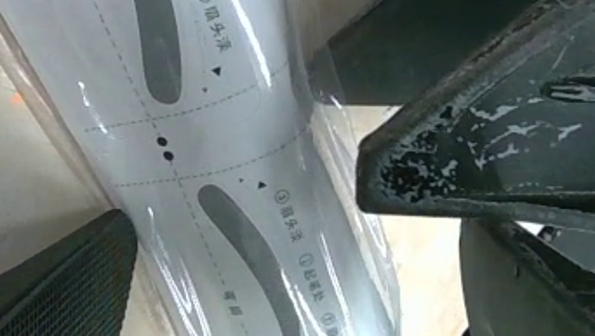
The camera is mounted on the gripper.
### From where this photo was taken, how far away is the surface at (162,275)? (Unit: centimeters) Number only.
15.1

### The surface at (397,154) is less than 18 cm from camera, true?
Yes.

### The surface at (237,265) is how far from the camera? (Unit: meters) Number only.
0.147

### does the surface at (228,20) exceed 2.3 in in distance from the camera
Yes.

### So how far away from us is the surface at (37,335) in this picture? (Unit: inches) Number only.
3.9

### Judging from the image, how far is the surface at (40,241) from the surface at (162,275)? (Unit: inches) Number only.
1.0

